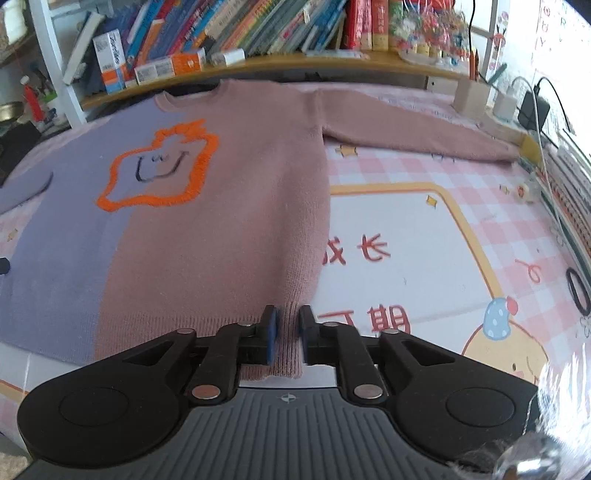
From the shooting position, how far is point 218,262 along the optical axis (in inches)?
7.66

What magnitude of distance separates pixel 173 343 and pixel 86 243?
211mm

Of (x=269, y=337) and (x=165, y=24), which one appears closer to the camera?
(x=269, y=337)

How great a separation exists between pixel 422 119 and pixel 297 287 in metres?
0.331

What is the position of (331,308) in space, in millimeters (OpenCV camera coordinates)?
(30, 42, 181)

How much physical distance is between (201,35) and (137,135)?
0.947 feet

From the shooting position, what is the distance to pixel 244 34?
436 mm

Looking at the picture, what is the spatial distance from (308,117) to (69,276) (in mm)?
329

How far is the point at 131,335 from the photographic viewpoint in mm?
160

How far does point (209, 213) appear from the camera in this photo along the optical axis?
0.745 ft

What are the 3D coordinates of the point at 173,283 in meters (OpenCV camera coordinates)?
(-0.081, 0.026, 0.186)

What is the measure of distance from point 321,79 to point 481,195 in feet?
1.777

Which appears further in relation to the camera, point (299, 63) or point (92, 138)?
point (299, 63)

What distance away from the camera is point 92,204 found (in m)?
0.254

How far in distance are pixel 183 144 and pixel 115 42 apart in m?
0.382

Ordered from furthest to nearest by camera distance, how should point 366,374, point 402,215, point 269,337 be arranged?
point 402,215 > point 269,337 > point 366,374

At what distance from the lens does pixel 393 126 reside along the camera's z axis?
0.320 meters

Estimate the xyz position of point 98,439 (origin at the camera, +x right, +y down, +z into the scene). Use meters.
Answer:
(-0.036, 0.037, 0.034)

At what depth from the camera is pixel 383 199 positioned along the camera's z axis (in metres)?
0.242

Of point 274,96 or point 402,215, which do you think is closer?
point 402,215

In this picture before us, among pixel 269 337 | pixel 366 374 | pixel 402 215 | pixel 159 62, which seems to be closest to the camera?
pixel 366 374

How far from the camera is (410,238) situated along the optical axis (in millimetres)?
213

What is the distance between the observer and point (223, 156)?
0.286 m
